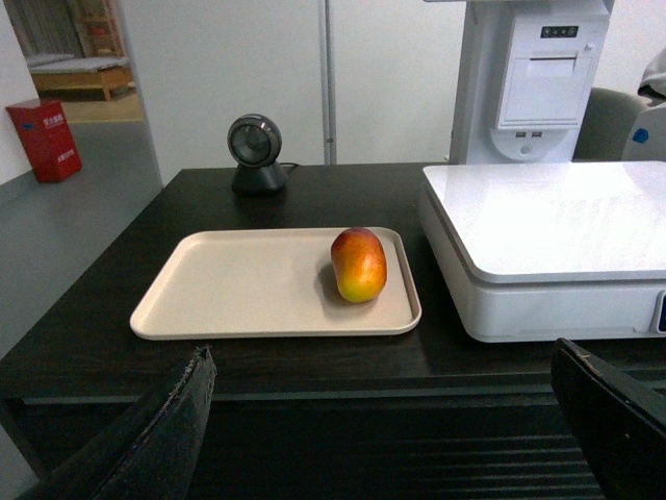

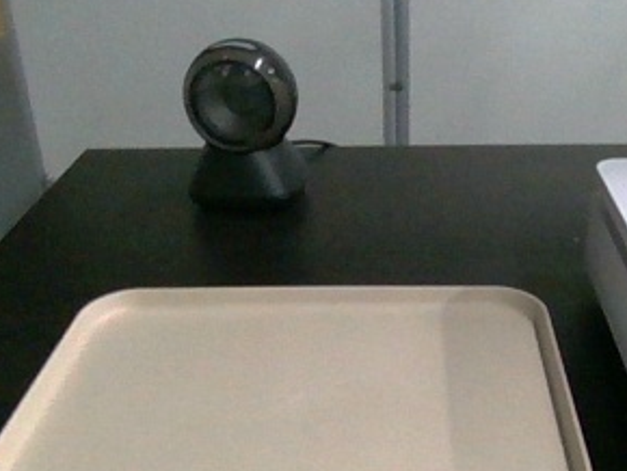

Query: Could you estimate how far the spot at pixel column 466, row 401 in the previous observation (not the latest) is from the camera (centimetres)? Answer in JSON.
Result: {"value_cm": 38.1}
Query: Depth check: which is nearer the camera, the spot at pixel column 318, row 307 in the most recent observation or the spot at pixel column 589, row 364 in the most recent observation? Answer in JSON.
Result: {"value": "spot at pixel column 589, row 364 in the most recent observation"}
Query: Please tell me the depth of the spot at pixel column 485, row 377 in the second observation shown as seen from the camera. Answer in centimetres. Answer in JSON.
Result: {"value_cm": 49.7}
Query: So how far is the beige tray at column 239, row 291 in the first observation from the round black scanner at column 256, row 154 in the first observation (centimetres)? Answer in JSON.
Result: {"value_cm": 31.9}
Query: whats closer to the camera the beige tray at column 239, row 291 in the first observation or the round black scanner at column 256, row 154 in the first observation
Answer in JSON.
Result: {"value": "beige tray"}
